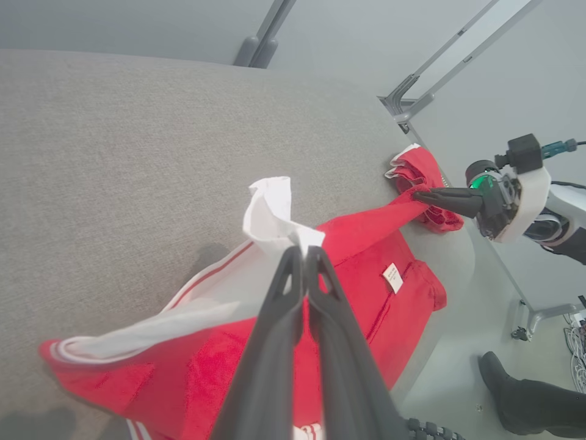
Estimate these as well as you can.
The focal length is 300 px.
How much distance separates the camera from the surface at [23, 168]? about 22.3 centimeters
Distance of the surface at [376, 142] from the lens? about 56.6 centimeters
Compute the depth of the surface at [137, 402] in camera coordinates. about 18.6 centimeters
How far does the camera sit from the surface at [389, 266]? about 35.7 centimeters
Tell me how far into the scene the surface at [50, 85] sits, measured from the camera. about 27.5 centimeters
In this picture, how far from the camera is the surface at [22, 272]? about 19.1 centimeters
